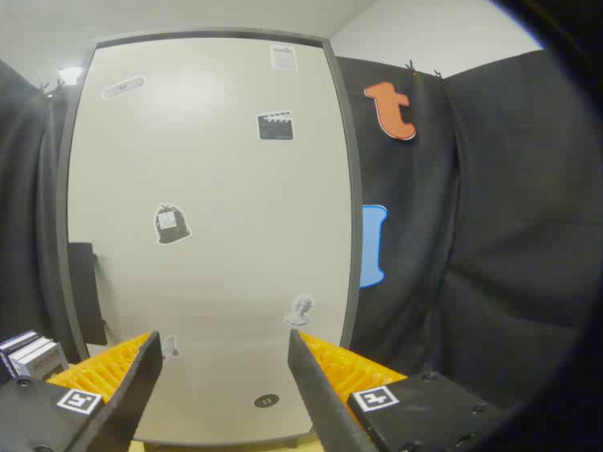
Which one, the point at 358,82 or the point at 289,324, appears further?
the point at 358,82

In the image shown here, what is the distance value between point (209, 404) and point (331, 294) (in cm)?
25.3

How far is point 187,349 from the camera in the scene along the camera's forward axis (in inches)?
10.64

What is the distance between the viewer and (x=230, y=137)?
283mm

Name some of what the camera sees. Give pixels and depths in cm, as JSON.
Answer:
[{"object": "shoe cabinet door", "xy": [208, 235], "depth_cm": 27.7}]

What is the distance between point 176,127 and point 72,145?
5.52 inches

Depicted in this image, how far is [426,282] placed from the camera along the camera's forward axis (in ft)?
2.90

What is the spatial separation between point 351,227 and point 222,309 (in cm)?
19.4

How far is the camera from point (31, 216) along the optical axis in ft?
2.00

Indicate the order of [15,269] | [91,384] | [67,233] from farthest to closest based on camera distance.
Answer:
[15,269] → [67,233] → [91,384]

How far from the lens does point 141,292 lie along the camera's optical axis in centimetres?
25.2

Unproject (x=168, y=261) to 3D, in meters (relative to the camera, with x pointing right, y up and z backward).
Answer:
(-0.145, -0.046, -0.263)

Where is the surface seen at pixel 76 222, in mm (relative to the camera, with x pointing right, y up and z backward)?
(-256, 6, -224)

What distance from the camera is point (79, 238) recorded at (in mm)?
225

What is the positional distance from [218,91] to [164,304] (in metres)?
0.31

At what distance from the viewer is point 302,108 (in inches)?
12.30

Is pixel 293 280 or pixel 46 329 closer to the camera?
pixel 293 280

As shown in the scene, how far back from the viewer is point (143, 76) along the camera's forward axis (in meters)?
0.24
